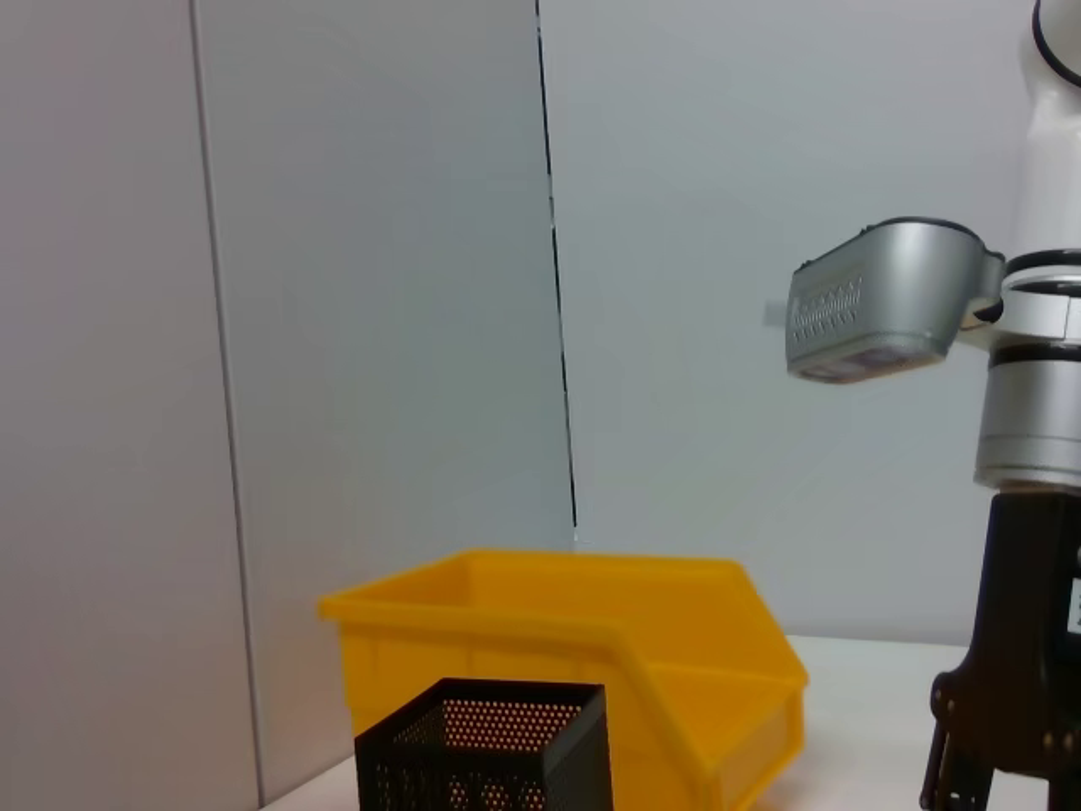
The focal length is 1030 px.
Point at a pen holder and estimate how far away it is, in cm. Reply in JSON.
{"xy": [483, 754], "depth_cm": 34.0}
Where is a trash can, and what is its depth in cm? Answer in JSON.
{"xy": [592, 658], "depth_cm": 46.2}
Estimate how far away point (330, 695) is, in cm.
63.8
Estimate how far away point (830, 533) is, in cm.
84.1
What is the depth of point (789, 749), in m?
0.524
